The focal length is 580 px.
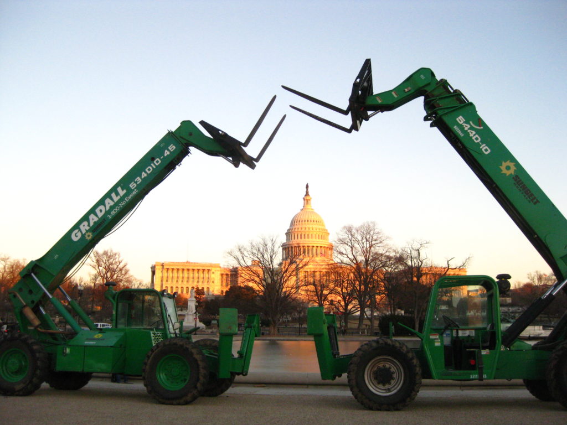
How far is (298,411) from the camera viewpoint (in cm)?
939

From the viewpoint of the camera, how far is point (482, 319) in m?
9.95

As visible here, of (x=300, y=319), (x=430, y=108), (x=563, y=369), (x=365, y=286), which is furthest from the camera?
(x=300, y=319)

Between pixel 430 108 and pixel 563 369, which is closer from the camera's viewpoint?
pixel 563 369

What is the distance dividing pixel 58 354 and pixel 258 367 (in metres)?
7.90

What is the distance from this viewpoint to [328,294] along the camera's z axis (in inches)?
2630

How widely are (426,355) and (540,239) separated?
2.78 meters

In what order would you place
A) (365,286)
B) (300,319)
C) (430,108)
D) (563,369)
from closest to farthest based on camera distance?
(563,369), (430,108), (365,286), (300,319)

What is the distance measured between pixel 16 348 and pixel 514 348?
895cm

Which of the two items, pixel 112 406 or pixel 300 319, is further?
pixel 300 319

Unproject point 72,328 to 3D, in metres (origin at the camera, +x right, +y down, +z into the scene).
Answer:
(-4.15, 2.29, 11.50)

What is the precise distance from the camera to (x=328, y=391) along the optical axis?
498 inches

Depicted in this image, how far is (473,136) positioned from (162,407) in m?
7.19

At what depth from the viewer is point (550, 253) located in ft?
32.3

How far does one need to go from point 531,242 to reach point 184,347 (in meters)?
6.36

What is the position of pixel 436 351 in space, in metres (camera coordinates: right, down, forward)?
(2.53, 2.30, 9.65)

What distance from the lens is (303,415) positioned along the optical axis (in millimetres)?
9078

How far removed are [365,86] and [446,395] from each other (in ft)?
21.0

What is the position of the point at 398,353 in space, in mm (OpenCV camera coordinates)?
(1851, 2270, 9414)

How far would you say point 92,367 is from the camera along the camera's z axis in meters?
10.7

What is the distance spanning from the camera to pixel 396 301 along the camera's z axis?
57.9 m

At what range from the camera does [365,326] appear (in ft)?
237

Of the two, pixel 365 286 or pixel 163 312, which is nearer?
pixel 163 312
